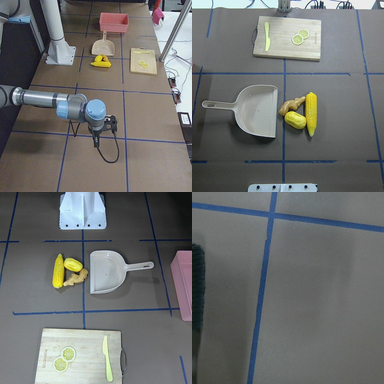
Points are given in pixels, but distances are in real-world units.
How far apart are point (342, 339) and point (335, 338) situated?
12 millimetres

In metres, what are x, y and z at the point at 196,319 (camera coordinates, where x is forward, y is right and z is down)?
(0.330, -0.164, 0.057)

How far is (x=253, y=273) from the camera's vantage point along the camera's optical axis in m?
0.333

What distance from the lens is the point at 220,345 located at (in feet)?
1.099

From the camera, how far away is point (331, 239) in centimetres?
33.2

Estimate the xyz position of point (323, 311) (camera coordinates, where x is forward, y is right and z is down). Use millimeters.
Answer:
(338, 63, 42)

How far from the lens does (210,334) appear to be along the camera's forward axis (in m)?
0.334

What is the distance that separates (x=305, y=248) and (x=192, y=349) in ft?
0.905

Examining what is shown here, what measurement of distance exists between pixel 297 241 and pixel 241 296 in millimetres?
142

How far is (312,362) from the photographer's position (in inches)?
13.39

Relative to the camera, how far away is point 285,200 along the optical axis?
1.071ft

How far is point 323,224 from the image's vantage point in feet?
1.084

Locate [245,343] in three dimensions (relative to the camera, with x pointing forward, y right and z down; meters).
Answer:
(0.336, -0.078, 0.102)

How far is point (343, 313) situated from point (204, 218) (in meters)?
0.302

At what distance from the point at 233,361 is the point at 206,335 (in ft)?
0.222

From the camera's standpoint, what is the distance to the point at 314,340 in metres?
0.339

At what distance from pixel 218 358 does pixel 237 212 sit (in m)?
0.266

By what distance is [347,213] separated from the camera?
0.330 metres
